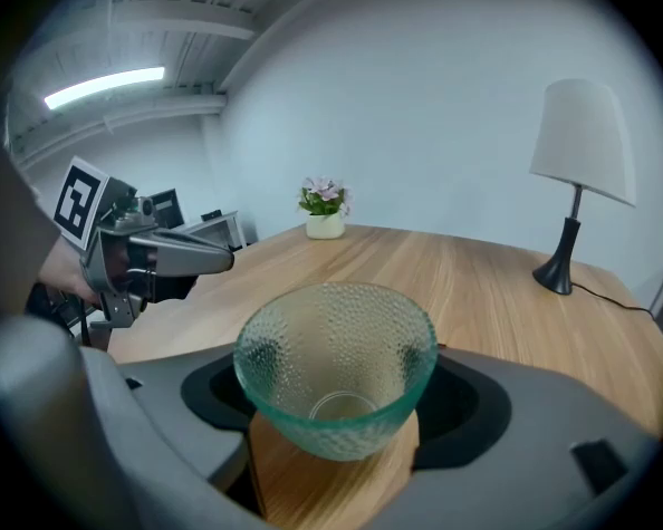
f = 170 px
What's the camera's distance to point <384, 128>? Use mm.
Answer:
692 mm.
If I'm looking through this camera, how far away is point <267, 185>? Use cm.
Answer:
153.0 cm.
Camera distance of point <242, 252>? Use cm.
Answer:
44.9 cm.
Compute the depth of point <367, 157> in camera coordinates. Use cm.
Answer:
83.3 cm.
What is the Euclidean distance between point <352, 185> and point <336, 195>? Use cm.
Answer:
68.2 cm.
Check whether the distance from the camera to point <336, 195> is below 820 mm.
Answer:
Yes.
